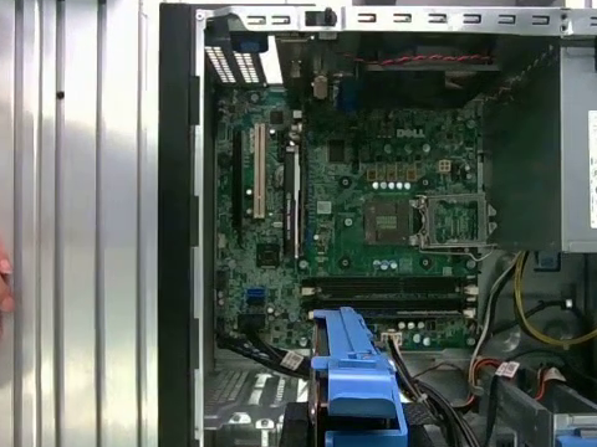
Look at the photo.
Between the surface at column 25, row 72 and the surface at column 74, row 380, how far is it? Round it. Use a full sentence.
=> Measured point to point, the surface at column 74, row 380 and the surface at column 25, row 72 are 30 centimeters apart.
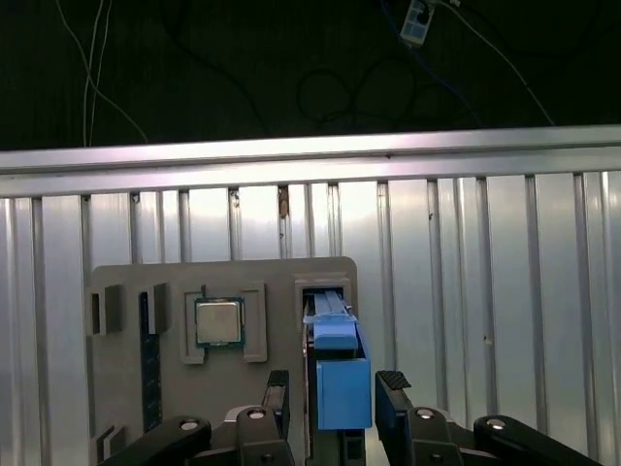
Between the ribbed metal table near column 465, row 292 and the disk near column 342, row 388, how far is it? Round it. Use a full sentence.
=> Measured point to point, the disk near column 342, row 388 and the ribbed metal table near column 465, row 292 are 20 centimeters apart.
